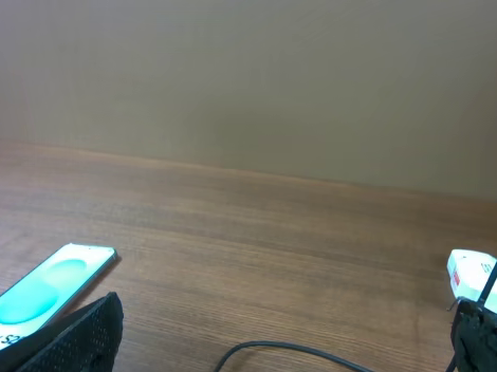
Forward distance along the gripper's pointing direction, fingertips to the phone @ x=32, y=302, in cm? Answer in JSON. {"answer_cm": 17.5}
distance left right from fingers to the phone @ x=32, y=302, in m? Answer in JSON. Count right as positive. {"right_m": -0.245}
